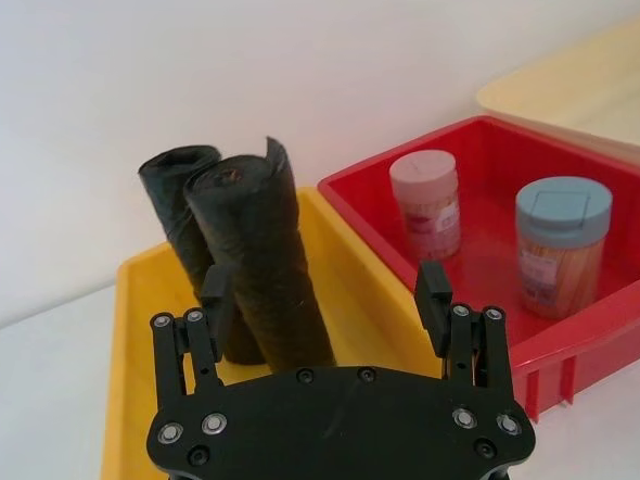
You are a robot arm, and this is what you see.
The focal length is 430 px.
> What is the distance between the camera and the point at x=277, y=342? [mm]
It's 246 mm away.
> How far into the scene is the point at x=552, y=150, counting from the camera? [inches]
Maybe 13.1 in.
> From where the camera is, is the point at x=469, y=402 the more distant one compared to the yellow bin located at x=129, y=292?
no
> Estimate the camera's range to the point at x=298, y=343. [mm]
It's 249 mm away.
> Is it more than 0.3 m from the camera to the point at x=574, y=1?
yes
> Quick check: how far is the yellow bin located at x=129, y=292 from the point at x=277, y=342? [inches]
Looks like 5.7 in.
